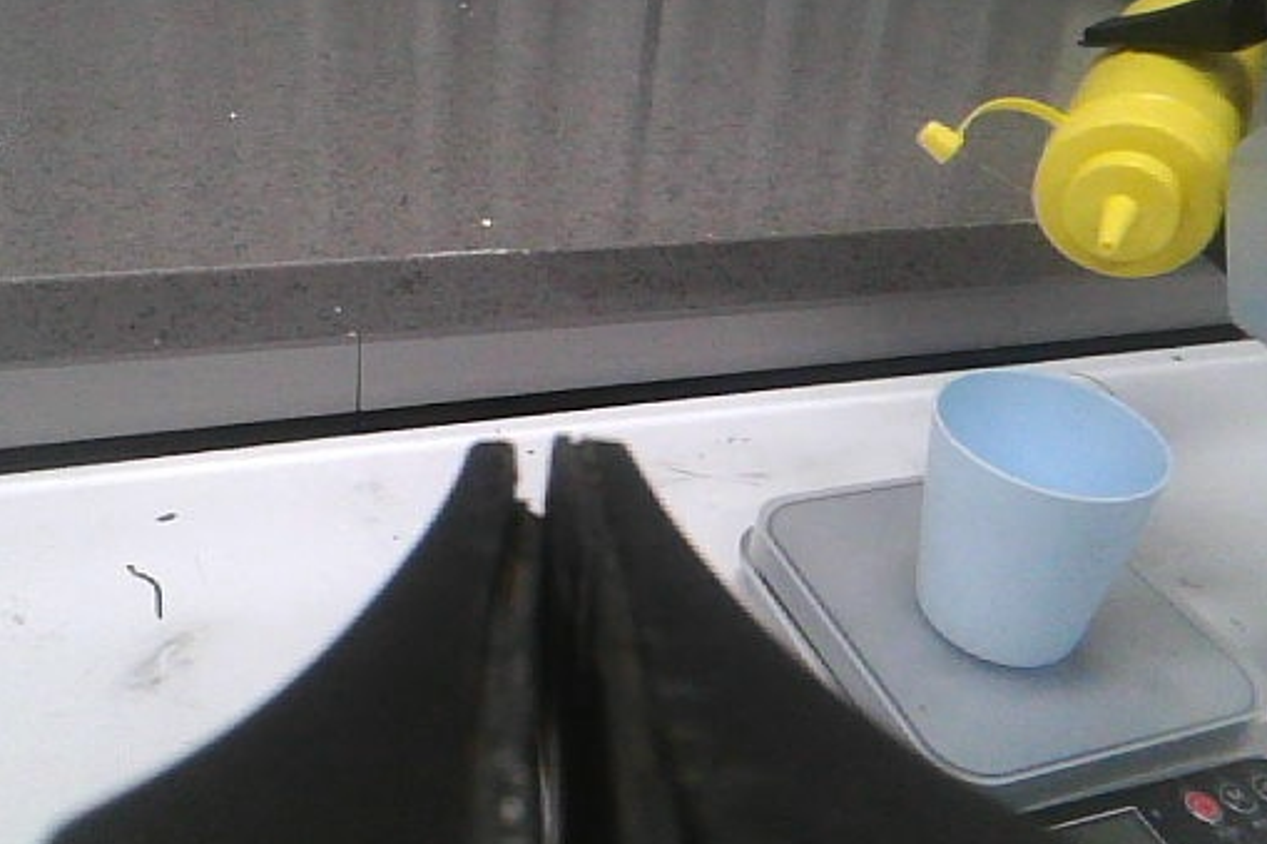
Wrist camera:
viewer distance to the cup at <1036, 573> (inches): 15.7
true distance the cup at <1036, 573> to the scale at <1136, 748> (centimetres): 6.5
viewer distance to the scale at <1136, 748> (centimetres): 40.0
